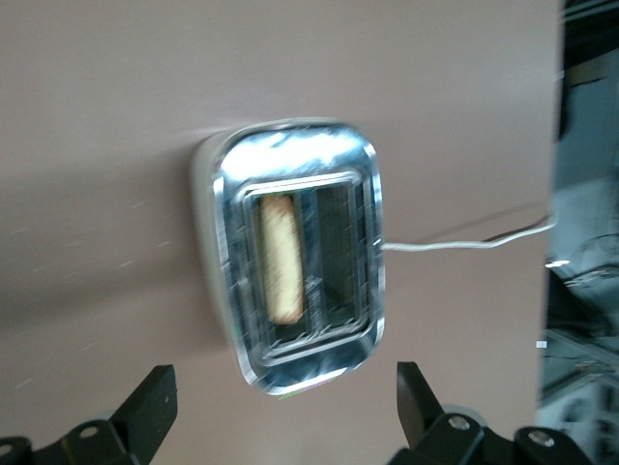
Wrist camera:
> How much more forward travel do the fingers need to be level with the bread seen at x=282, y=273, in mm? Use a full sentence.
The forward distance from the fingertips along the gripper's pointing direction to the bread seen at x=282, y=273 is 173 mm.
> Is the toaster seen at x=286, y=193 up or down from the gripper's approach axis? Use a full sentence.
To aim directly at the toaster seen at x=286, y=193, the end effector must shift, in its own frame, up.
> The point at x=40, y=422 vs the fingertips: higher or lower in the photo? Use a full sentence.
In the photo, the point at x=40, y=422 appears lower than the fingertips.
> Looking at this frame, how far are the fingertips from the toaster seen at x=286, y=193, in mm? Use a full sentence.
From the end effector fingertips to the toaster seen at x=286, y=193 it is 178 mm.
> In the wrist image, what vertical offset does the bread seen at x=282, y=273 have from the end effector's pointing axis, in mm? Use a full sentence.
In the end effector frame, the vertical misalignment between the approach axis and the bread seen at x=282, y=273 is 5 mm up.
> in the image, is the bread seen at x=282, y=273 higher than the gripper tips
Yes.
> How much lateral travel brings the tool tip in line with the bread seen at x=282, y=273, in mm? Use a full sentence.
The lateral shift required before the jaws line up with the bread seen at x=282, y=273 is 13 mm left.
